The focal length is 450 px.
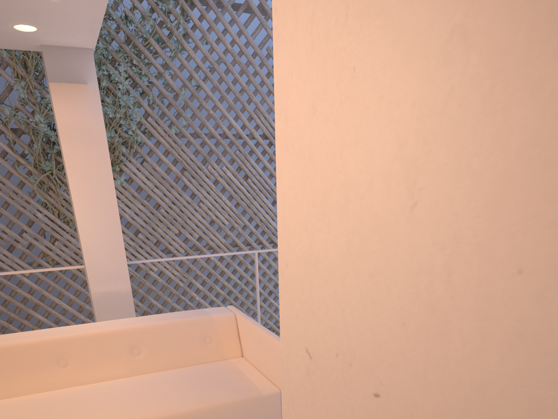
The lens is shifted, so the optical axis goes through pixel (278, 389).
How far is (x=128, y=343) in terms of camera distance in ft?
4.76

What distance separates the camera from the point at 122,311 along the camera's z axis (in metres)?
1.78

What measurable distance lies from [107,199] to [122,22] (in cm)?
186

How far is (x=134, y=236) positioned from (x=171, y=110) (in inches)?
71.0

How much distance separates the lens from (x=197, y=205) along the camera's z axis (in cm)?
333

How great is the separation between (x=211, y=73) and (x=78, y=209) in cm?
220

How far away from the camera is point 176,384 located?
136cm

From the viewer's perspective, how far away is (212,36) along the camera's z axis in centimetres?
408

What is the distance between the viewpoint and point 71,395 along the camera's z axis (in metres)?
1.31

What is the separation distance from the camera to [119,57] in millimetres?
2771

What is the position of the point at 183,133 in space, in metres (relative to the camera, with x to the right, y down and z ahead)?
(-0.66, -1.78, 3.11)

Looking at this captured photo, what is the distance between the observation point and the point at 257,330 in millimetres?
1422

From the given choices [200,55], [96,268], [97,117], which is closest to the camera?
[97,117]

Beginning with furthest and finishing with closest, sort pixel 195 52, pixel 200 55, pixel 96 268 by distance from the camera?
1. pixel 200 55
2. pixel 195 52
3. pixel 96 268

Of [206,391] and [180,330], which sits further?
[180,330]

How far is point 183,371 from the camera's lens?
4.78 ft

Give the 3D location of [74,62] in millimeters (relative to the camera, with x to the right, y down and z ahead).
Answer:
(-652, -1042, 1429)

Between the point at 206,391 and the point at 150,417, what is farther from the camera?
the point at 206,391

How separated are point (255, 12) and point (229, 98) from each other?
1.86 feet

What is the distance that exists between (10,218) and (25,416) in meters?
2.18

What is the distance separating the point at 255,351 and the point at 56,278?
2.25 metres

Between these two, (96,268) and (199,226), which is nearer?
(96,268)

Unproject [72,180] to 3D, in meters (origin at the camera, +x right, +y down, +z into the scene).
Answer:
(-0.71, -0.72, 1.54)
